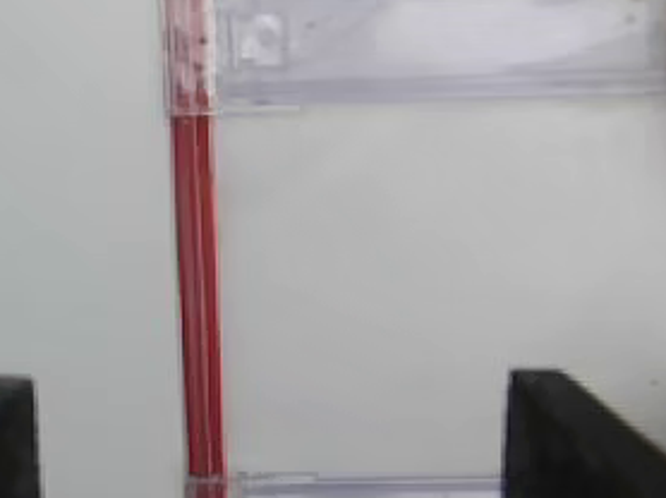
Give the 3D distance separating pixel (51, 396) and pixel (75, 465). [mm] Roughly is fine. Digits only.

21

How much distance separates the camera from pixel (75, 465), in mm? Roughly is fine. Digits only.

332

What's the distance from my viewpoint to pixel (408, 65), in mm? Roughly is fine. Digits only.

305

I want to know how far pixel (628, 353) is from the camera. [mm] Roughly is fine. Digits only.

324

